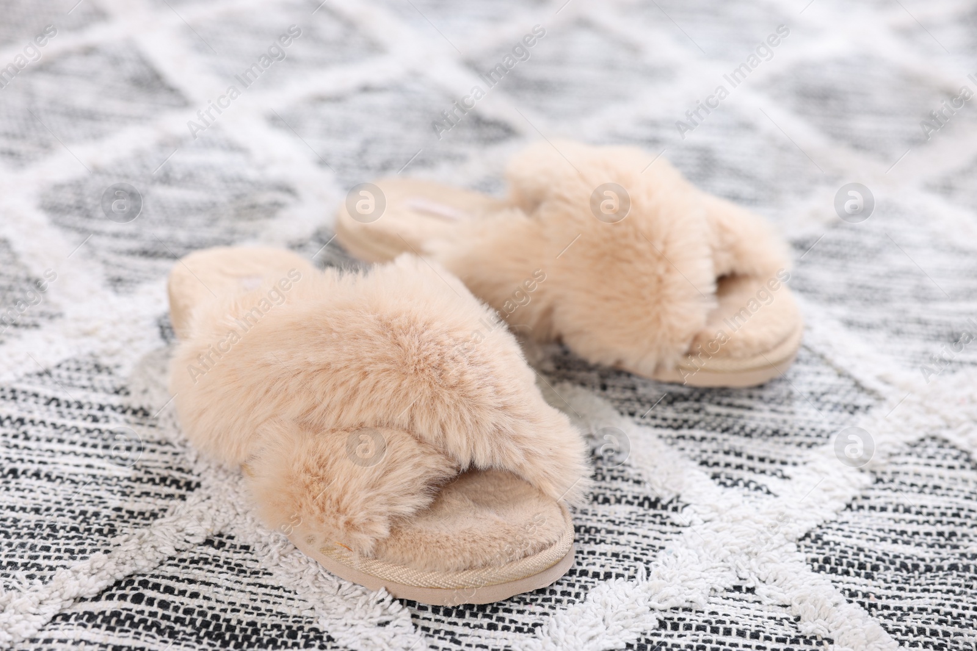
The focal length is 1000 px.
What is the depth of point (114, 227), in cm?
52.3
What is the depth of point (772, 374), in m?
0.455
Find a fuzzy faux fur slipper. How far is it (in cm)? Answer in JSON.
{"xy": [602, 262], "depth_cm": 44.2}
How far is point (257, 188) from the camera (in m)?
0.561
